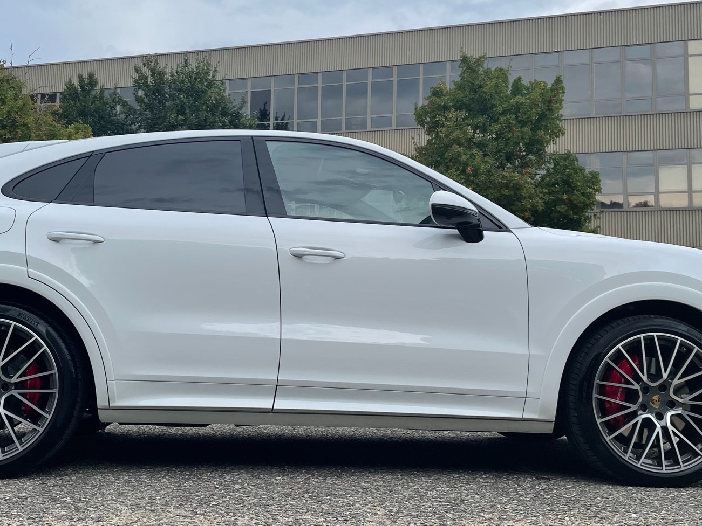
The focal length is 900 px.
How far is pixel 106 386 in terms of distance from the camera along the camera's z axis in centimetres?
410

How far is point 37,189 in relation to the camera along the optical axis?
14.2 feet

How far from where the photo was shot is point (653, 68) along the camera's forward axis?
35.4m

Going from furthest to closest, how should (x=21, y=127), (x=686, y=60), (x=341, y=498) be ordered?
1. (x=686, y=60)
2. (x=21, y=127)
3. (x=341, y=498)

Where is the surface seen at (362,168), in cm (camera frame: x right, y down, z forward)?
(6, -48, 452)

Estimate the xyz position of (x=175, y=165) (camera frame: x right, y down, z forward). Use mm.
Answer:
(-876, -485, 4441)

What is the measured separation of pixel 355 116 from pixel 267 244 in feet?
114

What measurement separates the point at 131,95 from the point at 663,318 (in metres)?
38.7

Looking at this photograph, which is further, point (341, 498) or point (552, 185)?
point (552, 185)

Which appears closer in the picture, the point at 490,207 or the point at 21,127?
the point at 490,207

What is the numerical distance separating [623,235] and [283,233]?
34.3m

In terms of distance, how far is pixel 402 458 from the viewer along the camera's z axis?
4.90 meters

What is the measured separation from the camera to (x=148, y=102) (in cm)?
3547

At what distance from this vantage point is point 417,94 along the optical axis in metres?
37.4

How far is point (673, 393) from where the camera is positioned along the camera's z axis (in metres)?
4.31

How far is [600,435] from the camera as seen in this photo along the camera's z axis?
4.24 meters

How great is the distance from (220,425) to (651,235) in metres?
31.6

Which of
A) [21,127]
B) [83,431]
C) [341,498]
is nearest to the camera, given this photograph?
[341,498]

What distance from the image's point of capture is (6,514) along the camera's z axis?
3391mm

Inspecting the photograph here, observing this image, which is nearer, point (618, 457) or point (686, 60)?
point (618, 457)

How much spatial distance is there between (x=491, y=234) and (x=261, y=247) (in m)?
1.11

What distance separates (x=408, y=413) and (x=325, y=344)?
1.60ft

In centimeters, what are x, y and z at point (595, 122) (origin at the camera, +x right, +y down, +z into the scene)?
(955, -554, 3586)
